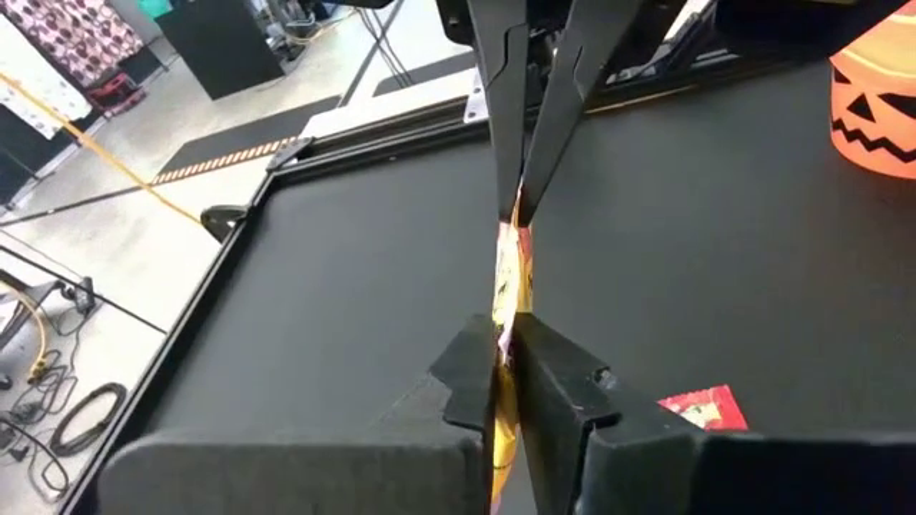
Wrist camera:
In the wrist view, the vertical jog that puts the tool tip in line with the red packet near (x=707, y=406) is four inches down.
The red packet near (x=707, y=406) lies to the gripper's right.
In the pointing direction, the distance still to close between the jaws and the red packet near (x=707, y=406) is five inches.
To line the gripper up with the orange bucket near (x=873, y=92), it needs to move ten inches to the right.
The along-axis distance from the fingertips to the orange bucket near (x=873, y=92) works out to eight inches.
